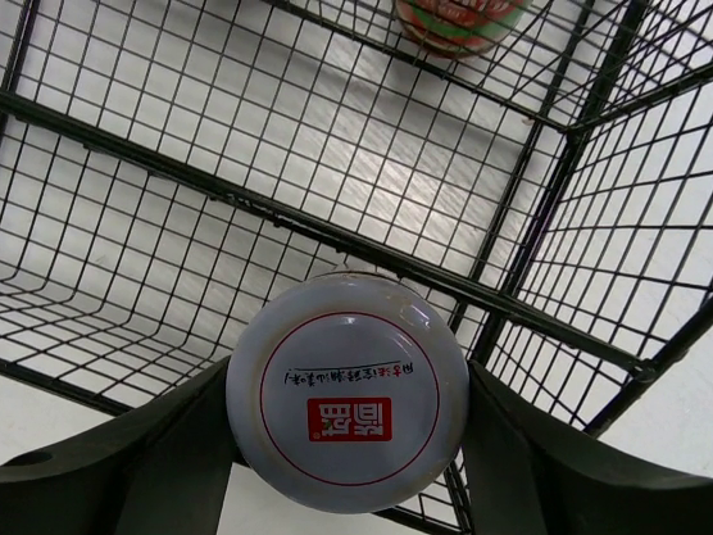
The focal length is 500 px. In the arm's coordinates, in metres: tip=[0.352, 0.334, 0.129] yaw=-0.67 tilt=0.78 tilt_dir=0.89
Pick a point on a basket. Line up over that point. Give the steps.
Basket: at (478, 157)
Where the gripper would land: (350, 371)
Offset right in the picture: about 0.058 m
Offset up in the picture: about 0.083 m
Picture right, in the arm's axes = (cos(yaw), sin(yaw)) = (cos(-0.67), sin(-0.67)) = (0.784, -0.621)
Picture up, in the arm's axes = (-sin(yaw), cos(yaw)) = (0.621, 0.784)
Move = offset right * picture right + offset up * picture up = 0.058 * (0.784, -0.621) + 0.083 * (0.621, 0.784) = (0.097, 0.029) m
New position = tip + move = (0.352, 0.334) + (0.097, 0.029) = (0.449, 0.363) m
Length of the move = sqrt(0.097^2 + 0.029^2) = 0.101 m
Lined up to begin with (within 0.02 m)? 0.101 >= 0.02, so no
